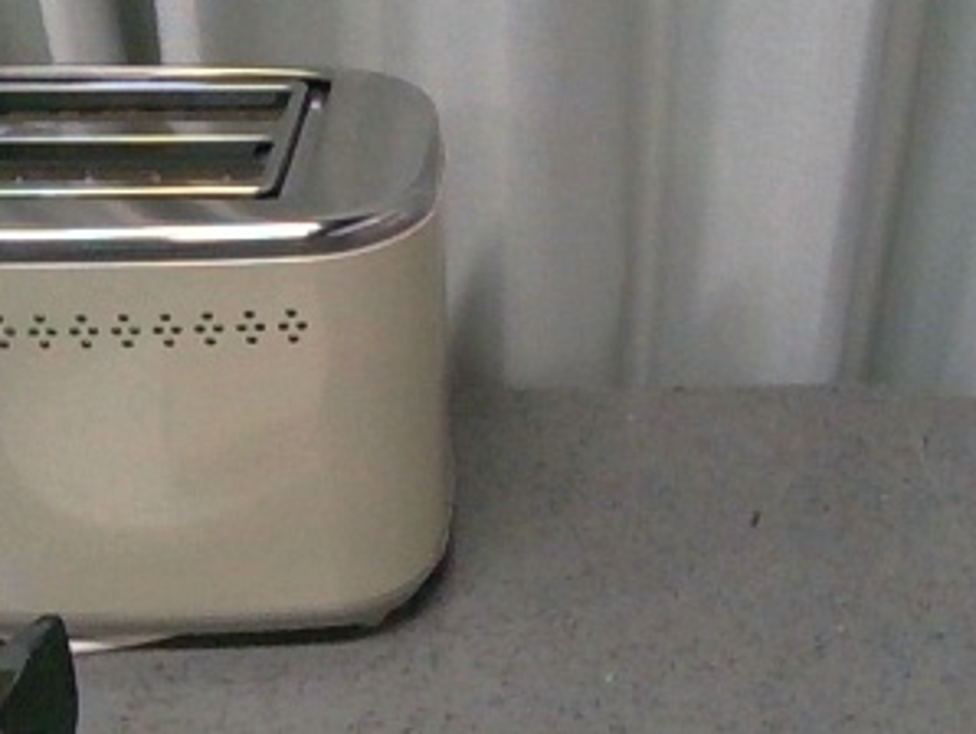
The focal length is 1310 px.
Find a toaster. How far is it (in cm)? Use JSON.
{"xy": [86, 329], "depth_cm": 42.1}
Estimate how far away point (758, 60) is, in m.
0.602
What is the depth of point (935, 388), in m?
0.712
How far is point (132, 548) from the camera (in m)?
0.472
